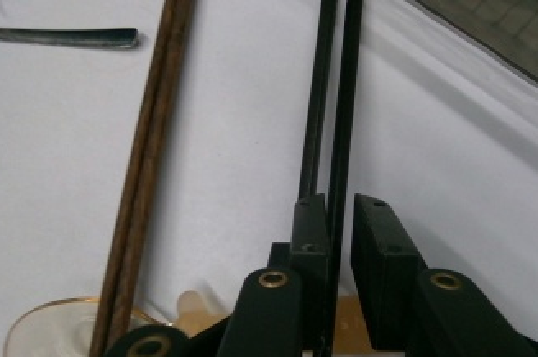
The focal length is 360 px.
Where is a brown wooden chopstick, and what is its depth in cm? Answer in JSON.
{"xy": [169, 48], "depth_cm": 15.4}
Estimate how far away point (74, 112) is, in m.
0.157
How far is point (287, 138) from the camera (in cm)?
14.2
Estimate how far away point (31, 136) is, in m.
0.155
